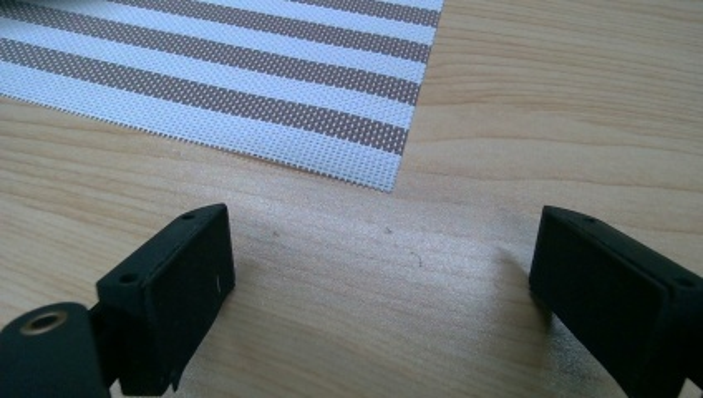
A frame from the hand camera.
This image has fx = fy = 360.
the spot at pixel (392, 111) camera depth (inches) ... 5.1
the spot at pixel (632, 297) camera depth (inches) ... 2.5
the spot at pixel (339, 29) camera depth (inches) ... 5.9
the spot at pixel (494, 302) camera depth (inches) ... 3.9
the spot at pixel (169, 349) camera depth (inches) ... 2.5
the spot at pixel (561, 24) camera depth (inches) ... 6.1
